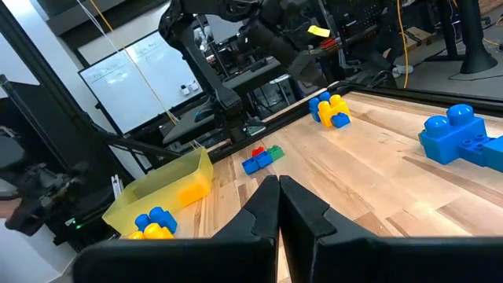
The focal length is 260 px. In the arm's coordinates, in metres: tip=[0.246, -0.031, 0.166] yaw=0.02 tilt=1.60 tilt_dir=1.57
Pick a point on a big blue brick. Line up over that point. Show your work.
Big blue brick: at (453, 129)
Going straight down, the gripper lands: below the image
Offset right in the image ≈ 0.199 m
Offset up in the image ≈ 0.208 m
Image right, in the arm's axes = (cos(yaw), sin(yaw)) = (cos(0.02), sin(0.02)) = (1.000, 0.020)
Image up, in the arm's axes = (-sin(yaw), cos(yaw)) = (-0.020, 1.000)
Move = offset right × image right + offset up × image up = 0.199 × (1.000, 0.020) + 0.208 × (-0.020, 1.000) = (0.195, 0.212) m
Target = tip + move = (0.246, -0.031) + (0.195, 0.212) = (0.441, 0.181) m
Length of the move = √(0.195² + 0.212²) = 0.288 m
Lined up already (within 0.02 m)? 0.288 ≥ 0.02, so no
